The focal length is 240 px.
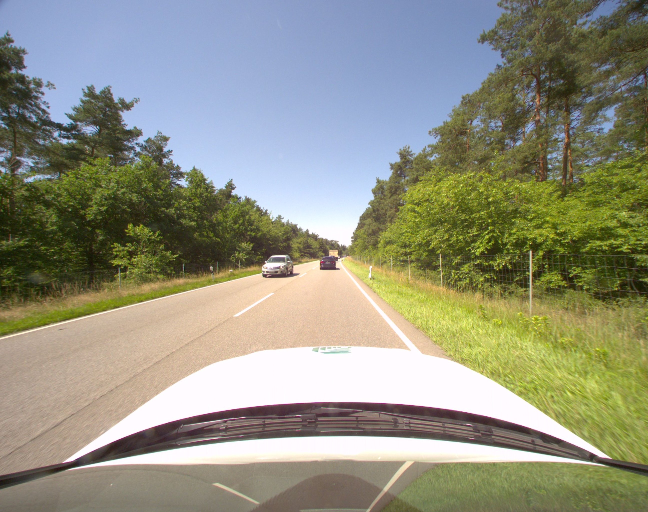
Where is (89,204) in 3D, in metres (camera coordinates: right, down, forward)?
(-16.74, -3.42, 16.94)

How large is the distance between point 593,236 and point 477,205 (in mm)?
6500

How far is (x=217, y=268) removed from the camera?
87.3 ft

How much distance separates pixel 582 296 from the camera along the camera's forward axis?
892cm

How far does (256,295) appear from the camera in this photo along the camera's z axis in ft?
31.7

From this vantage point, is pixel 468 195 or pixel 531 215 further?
pixel 468 195

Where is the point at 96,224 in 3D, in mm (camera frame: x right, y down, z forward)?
(-19784, -2527, 20712)

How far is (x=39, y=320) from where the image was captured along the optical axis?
5.83m

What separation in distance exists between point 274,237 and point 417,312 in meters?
37.2

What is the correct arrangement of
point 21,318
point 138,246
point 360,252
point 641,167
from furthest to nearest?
point 360,252 > point 138,246 > point 641,167 > point 21,318

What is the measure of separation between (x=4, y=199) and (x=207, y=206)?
16198 millimetres

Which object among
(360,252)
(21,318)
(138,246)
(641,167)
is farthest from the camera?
(360,252)

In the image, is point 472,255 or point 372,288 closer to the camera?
point 372,288

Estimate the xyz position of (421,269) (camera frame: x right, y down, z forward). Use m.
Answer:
(7.48, 1.18, 19.55)

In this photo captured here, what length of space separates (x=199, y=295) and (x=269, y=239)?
3217 cm

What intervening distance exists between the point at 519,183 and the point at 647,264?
17.8 feet

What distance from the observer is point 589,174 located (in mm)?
10967

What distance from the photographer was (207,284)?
13360 millimetres

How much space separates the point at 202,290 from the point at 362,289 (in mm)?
7401

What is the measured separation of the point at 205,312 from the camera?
674 centimetres

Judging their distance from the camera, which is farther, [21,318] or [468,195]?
[468,195]

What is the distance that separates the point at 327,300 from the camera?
826 centimetres

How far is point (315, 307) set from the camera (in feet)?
24.4
